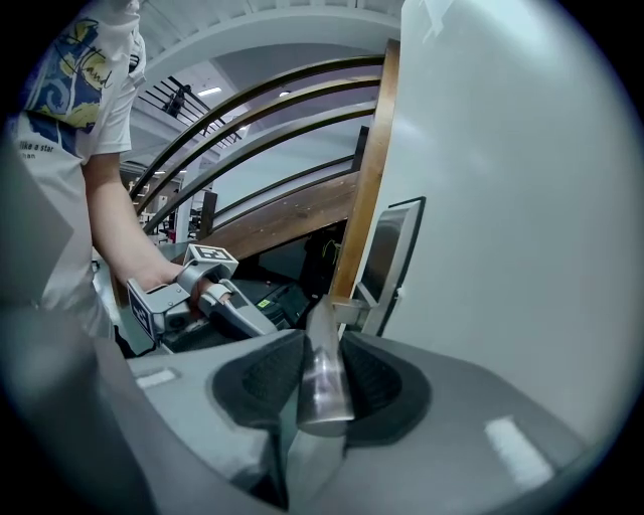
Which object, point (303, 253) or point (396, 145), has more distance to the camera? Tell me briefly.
Probably point (303, 253).

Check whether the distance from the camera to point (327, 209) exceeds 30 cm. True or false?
true

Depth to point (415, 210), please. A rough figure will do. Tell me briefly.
Around 12 cm.

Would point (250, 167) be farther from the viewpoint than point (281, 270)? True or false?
true

